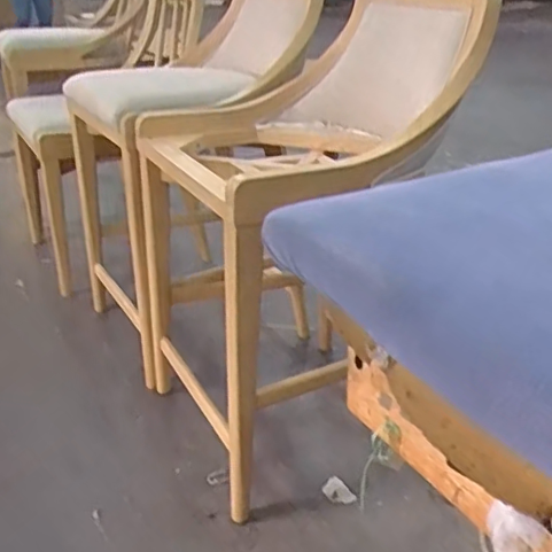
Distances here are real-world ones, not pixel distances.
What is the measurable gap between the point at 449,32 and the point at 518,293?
1.093 metres

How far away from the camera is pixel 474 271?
0.983ft

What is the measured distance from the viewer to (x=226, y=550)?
1109 mm

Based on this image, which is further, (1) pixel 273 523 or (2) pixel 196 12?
(2) pixel 196 12

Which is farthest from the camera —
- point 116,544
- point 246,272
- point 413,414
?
point 116,544

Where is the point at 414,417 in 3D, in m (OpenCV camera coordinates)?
(0.067, 0.068, 0.326)

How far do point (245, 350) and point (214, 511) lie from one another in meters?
0.351

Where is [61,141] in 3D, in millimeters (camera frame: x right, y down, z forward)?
(-534, -334, 1701)

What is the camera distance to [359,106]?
1.305 metres

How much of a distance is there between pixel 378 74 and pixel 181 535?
91.3 centimetres

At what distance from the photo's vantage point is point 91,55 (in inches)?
95.98

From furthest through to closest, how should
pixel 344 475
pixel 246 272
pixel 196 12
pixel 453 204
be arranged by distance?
1. pixel 196 12
2. pixel 344 475
3. pixel 246 272
4. pixel 453 204

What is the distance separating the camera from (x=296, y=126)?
1.310 m

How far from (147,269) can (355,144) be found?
0.471 meters

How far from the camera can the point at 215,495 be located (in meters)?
1.226

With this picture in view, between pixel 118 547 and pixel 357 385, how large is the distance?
86.7 centimetres

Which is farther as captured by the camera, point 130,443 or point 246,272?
point 130,443

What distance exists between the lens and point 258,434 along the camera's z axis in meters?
1.325

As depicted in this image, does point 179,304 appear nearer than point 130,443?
No

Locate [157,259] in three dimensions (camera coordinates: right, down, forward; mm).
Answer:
(-232, -32, 1337)

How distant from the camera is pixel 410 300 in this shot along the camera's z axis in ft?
0.961

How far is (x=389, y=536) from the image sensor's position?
1.103m

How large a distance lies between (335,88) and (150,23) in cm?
103.5
